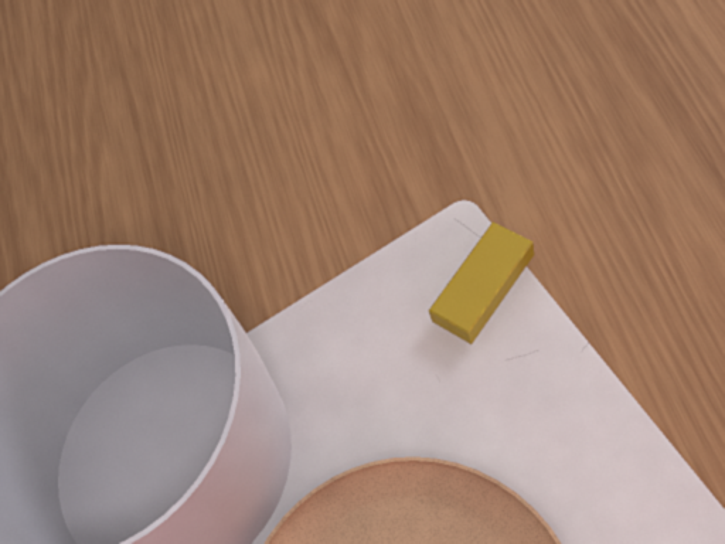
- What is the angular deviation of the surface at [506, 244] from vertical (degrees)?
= 90
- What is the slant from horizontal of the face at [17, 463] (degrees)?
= 85
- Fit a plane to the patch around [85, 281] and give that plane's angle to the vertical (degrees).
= 2
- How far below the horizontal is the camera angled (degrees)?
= 60
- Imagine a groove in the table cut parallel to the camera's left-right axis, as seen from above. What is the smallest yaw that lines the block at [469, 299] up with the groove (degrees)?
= 53
